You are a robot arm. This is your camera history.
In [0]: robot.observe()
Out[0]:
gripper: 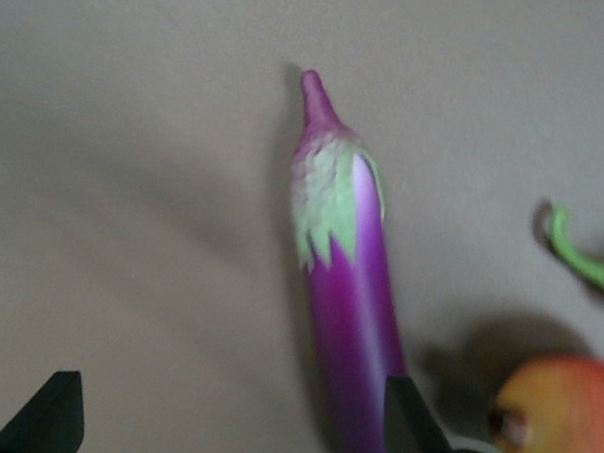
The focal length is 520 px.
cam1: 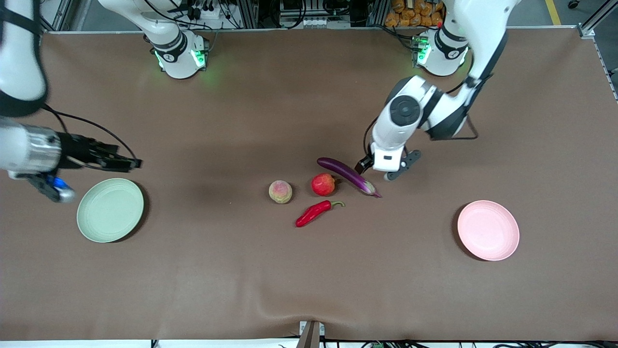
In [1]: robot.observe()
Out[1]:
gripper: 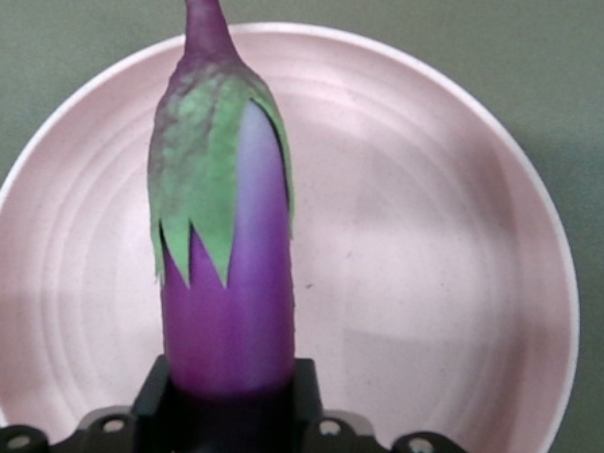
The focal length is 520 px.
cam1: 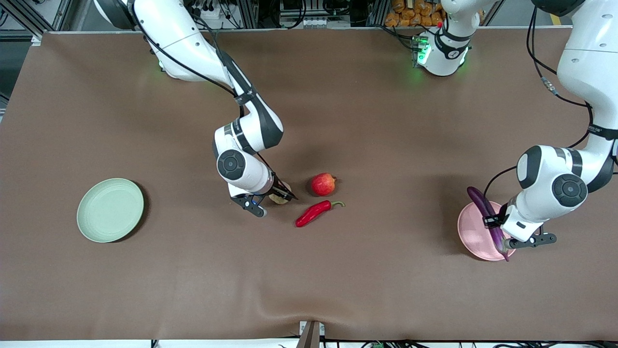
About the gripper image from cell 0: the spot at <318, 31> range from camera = 0.221 metres
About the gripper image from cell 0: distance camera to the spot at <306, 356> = 0.256 metres
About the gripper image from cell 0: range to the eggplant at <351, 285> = 0.210 metres
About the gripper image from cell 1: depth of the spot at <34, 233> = 0.179 metres
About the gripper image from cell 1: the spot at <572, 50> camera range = 0.188 metres
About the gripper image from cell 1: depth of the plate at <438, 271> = 0.191 metres
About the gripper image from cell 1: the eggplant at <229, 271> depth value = 0.122 metres
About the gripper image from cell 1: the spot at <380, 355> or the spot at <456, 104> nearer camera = the spot at <456, 104>
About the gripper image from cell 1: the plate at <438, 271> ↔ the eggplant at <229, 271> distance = 0.095 metres
